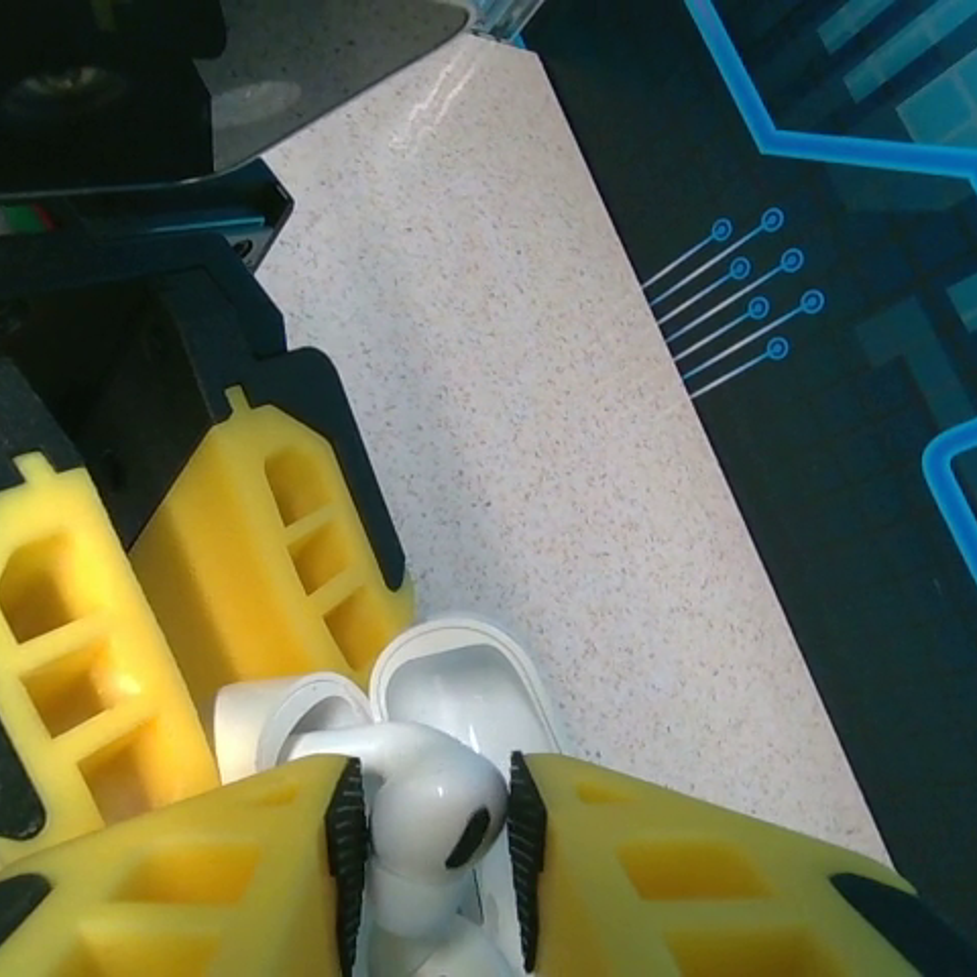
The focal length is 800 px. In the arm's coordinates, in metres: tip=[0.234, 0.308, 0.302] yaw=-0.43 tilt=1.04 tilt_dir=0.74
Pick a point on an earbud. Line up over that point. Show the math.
Earbud: pixel (442, 794)
Going straight down, the gripper lands at: (432, 792)
Error right in the picture: about -0.002 m
Error up in the picture: about -0.001 m
Picture right, in the arm's axes = (cos(yaw), sin(yaw)) = (cos(-0.43), sin(-0.43)) = (0.909, -0.417)
Picture up, in the arm's axes = (-sin(yaw), cos(yaw)) = (0.417, 0.909)
Move = error right * picture right + error up * picture up = -0.002 * (0.909, -0.417) + (-0.001) * (0.417, 0.909) = (-0.002, 0.000) m
Goal = tip + move = (0.234, 0.308) + (-0.002, 0.000) = (0.232, 0.308) m
Length of the move = sqrt((-0.002)^2 + 0.000^2) = 0.002 m
Already lined up (within 0.02 m)? 0.002 < 0.02, so yes
